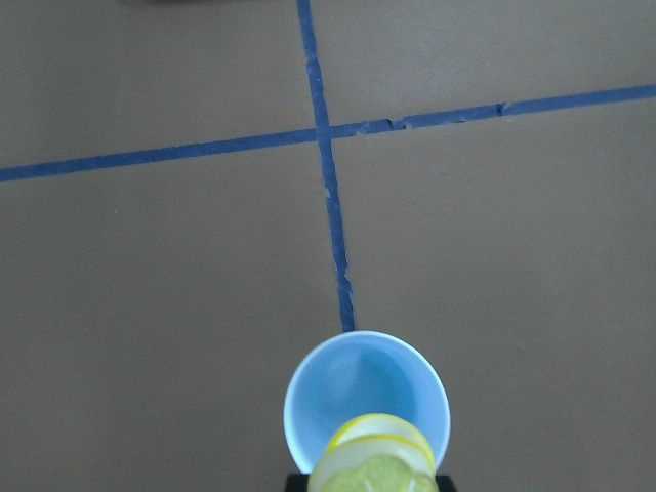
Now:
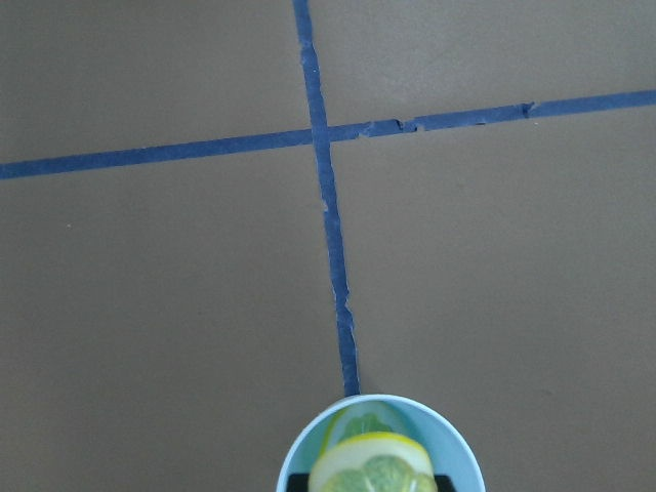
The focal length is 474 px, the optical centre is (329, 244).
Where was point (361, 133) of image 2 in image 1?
[358, 131]
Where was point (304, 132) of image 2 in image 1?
[310, 131]
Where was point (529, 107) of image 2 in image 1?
[502, 106]
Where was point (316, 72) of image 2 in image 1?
[319, 80]
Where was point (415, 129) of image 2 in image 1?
[404, 127]
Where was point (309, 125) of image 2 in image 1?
[313, 125]
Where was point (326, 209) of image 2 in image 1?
[328, 195]
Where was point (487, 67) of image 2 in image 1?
[466, 73]
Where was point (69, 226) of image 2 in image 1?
[115, 211]
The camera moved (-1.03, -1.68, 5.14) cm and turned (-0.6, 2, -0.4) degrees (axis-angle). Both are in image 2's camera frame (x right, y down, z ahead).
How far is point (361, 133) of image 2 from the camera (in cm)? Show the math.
Match in image 1: (358, 131)
Lens distortion: small
Without the rotation = (358, 131) rotated by (0.6, -2, 0.4) degrees = (342, 126)
Disparity in x = 342 - 361 = -19 px
Pixels from centre = 342 - 329 = 13 px
Depth = (focal length * move right - pixels from centre * move ahead) / disparity = (474 * (-1.03) - 13 * 5.14) / (-19) = (-488.22 - 66.82) / (-19) = -555.04 / (-19) = 29.2 cm
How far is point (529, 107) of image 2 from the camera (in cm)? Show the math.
Match in image 1: (502, 106)
Lens distortion: small
Without the rotation = (502, 106) rotated by (0.6, -2, 0.4) degrees = (485, 103)
Disparity in x = 485 - 529 = -44 px
Pixels from centre = 485 - 329 = 156 px
Depth = (focal length * move right - pixels from centre * move ahead) / disparity = (474 * (-1.03) - 156 * 5.14) / (-44) = (-488.22 - 801.84) / (-44) = -1290.06 / (-44) = 29.3 cm
